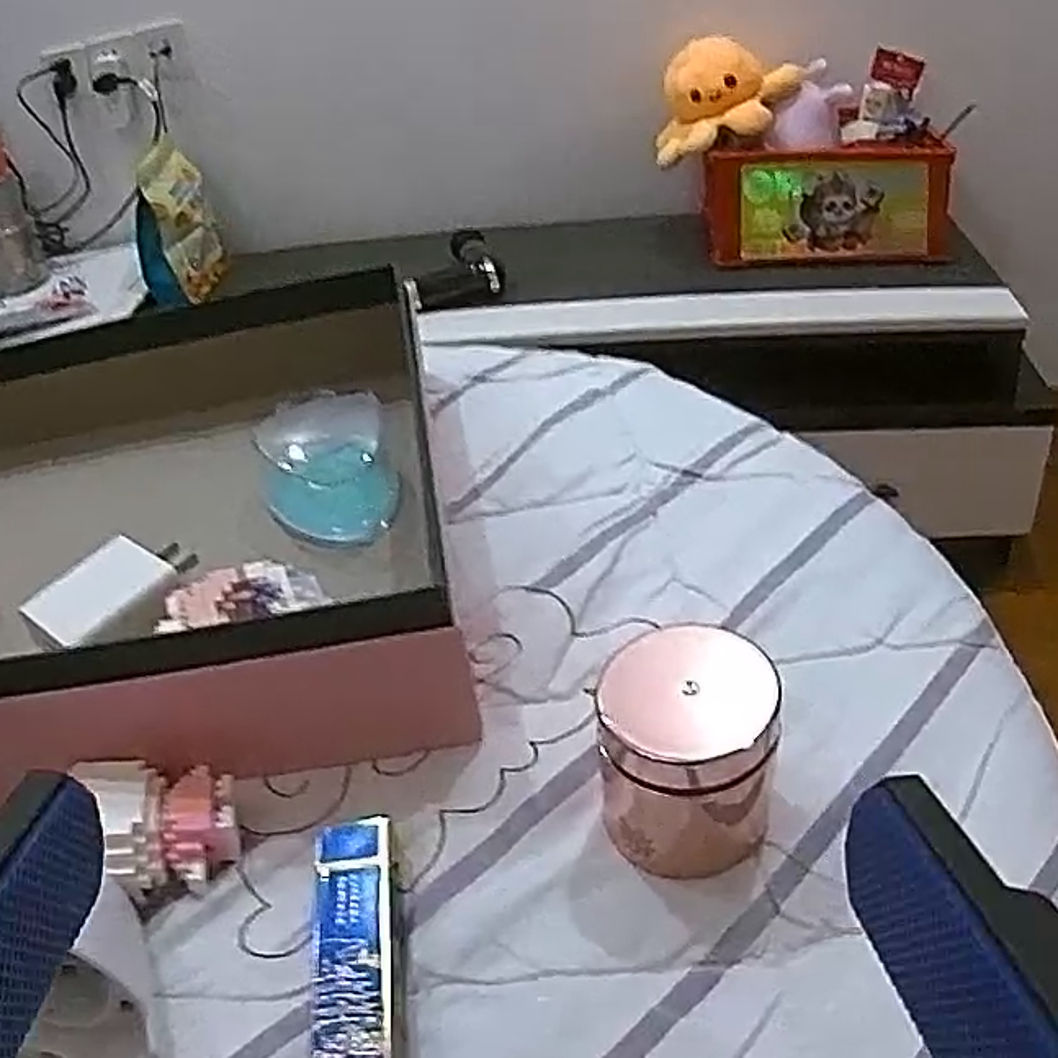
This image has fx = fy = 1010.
Checking: how far is the blue narrow carton at pixel column 354, row 859 from the rose-gold lid at pixel column 690, row 695? (in centimeters) A rough figure will do. -> 10
Could you tell me whether the rose-gold lid would fit into a gap 3 cm wide? -> No.
